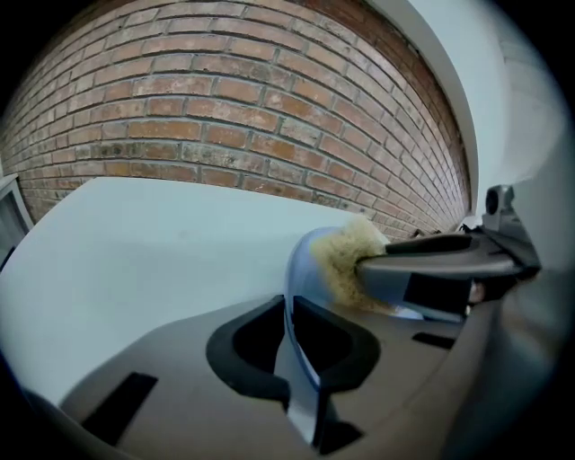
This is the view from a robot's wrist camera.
* **far object point (173, 182) vs point (220, 222):** point (173, 182)
* **distance from camera to point (365, 208) (cm):** 56
* **point (209, 260) camera range (cm):** 14
* **point (213, 194) depth estimate (cm):** 24
* **dist point (173, 182) to point (365, 208) (cm):** 67
* **closer to viewer point (305, 227) vs point (333, 145):** point (305, 227)
